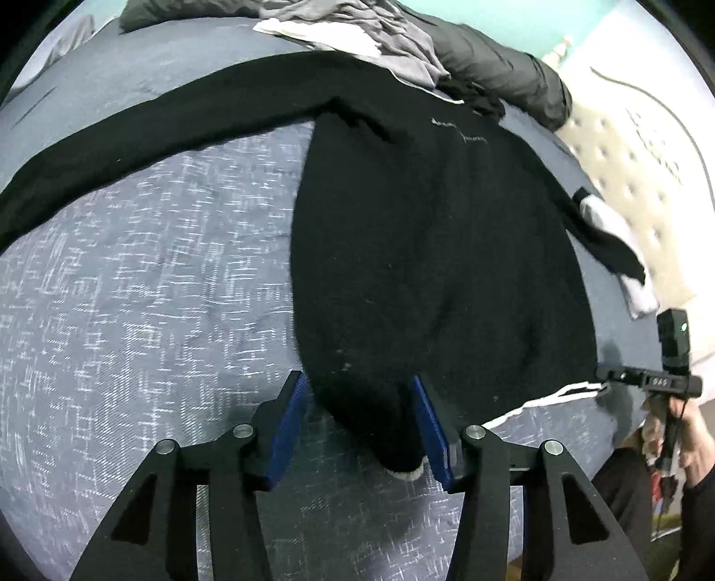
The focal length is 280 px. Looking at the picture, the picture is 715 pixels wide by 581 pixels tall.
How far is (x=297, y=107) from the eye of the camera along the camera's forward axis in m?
0.23

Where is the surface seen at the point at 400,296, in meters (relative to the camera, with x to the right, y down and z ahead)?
(0.030, -0.005, 0.192)

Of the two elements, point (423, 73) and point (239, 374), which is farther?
point (423, 73)

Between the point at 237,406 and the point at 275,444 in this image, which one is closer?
the point at 275,444

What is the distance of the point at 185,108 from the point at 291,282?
0.21m

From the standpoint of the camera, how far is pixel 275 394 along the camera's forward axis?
0.463 ft

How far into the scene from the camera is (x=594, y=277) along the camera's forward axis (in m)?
0.39

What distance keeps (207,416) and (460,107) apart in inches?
24.12

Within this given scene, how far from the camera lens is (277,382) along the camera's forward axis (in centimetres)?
14.4

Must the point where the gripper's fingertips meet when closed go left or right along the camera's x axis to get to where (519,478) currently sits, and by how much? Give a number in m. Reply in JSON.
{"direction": "right", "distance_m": 0.049}

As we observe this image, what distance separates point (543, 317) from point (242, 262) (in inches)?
11.18

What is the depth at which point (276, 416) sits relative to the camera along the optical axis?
0.265ft

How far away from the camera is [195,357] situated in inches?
5.27

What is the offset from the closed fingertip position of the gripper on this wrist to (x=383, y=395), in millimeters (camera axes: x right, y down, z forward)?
(15, 17, 18)

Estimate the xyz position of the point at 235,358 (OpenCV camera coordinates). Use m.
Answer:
(-0.069, 0.031, 0.143)

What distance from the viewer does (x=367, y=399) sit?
148mm

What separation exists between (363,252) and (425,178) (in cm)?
13.0

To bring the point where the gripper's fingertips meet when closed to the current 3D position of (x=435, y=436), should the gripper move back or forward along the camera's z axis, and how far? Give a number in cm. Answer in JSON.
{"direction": "back", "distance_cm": 5.3}

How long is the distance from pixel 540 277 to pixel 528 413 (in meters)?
0.16

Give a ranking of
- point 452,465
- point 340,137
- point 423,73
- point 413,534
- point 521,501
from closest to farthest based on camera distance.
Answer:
point 452,465, point 413,534, point 521,501, point 340,137, point 423,73

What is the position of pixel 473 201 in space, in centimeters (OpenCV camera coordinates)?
(13.1, -11.6, 27.8)

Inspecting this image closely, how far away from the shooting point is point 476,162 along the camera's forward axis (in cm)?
33.0

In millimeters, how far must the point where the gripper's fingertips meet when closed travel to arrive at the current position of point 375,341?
44

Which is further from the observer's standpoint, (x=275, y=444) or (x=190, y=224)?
(x=190, y=224)

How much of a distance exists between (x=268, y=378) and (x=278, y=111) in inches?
9.73

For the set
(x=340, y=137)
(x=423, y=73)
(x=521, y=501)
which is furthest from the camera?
(x=423, y=73)

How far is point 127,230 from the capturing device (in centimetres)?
14.2
